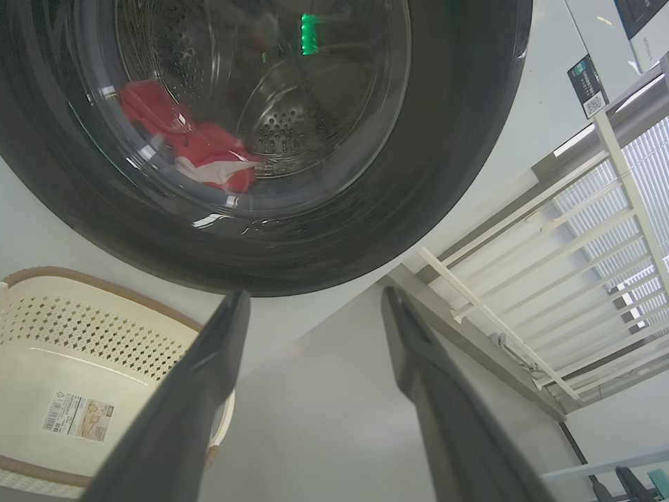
Quick sanity check: the spot at <206, 213> more than 600 mm out from the camera?
No.
Relative to the camera, is the spot at <421, 102> farther off than the spot at <639, 363>?
No.
Which object, the spot at <400, 95> or the spot at <54, 272>, has more distance to the camera?
The spot at <54, 272>.
Camera-to-spot at <504, 289> range?
~1899 mm.
Find the distance between the spot at <596, 349> and the camera.
~2247 mm.
Between the spot at <400, 95> and the spot at <421, 102>, how far is it?
~21 mm.
